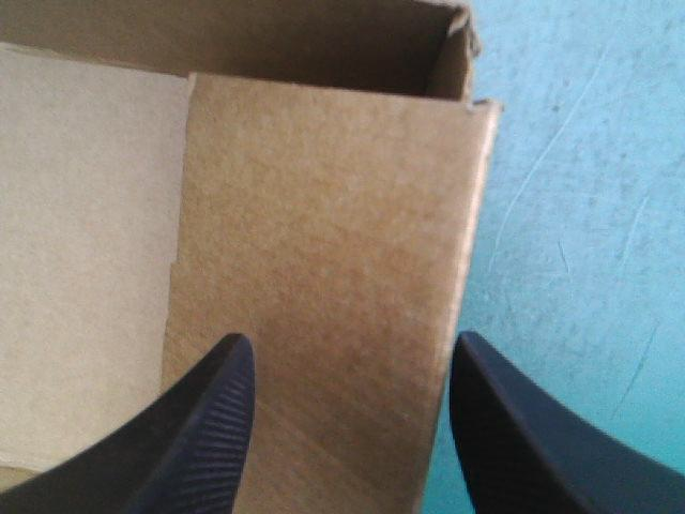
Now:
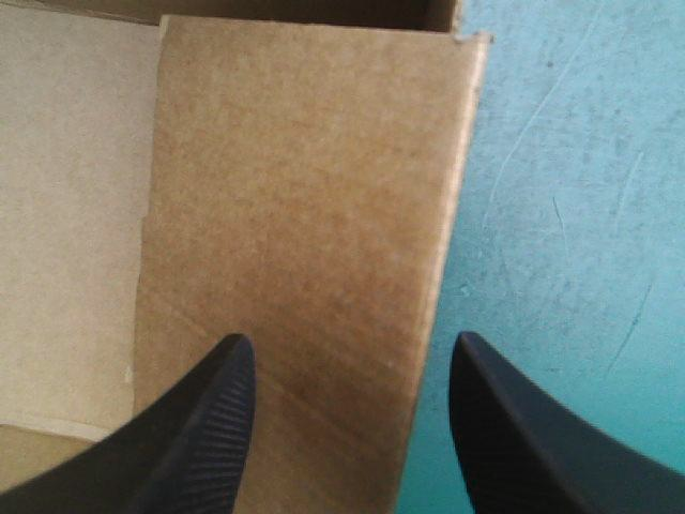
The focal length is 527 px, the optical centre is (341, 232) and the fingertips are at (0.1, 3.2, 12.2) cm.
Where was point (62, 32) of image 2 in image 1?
[75, 80]
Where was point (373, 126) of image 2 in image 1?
[389, 188]
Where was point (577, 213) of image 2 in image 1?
[583, 257]
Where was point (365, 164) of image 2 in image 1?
[381, 223]
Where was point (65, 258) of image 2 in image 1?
[77, 301]
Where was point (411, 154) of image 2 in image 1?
[425, 216]
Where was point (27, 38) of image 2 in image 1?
[40, 85]
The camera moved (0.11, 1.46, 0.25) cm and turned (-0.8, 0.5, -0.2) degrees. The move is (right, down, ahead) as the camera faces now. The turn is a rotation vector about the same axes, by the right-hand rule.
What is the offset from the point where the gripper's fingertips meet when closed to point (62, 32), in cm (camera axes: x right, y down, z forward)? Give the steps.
Match in image 1: (75, 80)
Lens distortion: small
Corrected for the turn = (75, 80) rotated by (0.8, -0.5, 0.2) degrees = (69, 70)
Shift in y = 70 - 32 = 38 px
Pixels from centre = 70 - 232 = -162 px
Depth = (focal length * move down - pixels from centre * move ahead) / shift = (527 * 1.46 - (-162) * 0.25) / 38 = (769.42 - (-40.5)) / 38 = 809.92 / 38 = 21.3 cm
Right of the camera: about -11.1 cm
Down from the camera: about -8.0 cm
Offset = (right, down, depth) - fingertips = (-11.1, -8.0, 21.3) - (0.1, 3.2, 12.2) = (-11.2, -11.2, 9.1) cm
Between the fingers? no
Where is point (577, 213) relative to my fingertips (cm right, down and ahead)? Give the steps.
Match in image 1: (583, 257)
Lens distortion: small
Corrected for the turn = (583, 257) rotated by (0.8, -0.5, 0.2) degrees = (577, 250)
Shift in y = 250 - 213 = 37 px
Pixels from centre = 250 - 232 = 18 px
Depth = (focal length * move down - pixels from centre * move ahead) / shift = (527 * 1.46 - 18 * 0.25) / 37 = (769.42 - 4.5) / 37 = 764.92 / 37 = 20.7 cm
Right of the camera = (x - centre x) * depth / focal length = (577 - 341) * 20.7 / 527 = 9.3 cm
Down from the camera = (y - centre y) * depth / focal length = (213 - 232) * 20.7 / 527 = -0.7 cm
Offset = (right, down, depth) - fingertips = (9.3, -0.7, 20.7) - (0.1, 3.2, 12.2) = (9.2, -3.9, 8.5) cm
Between the fingers? no
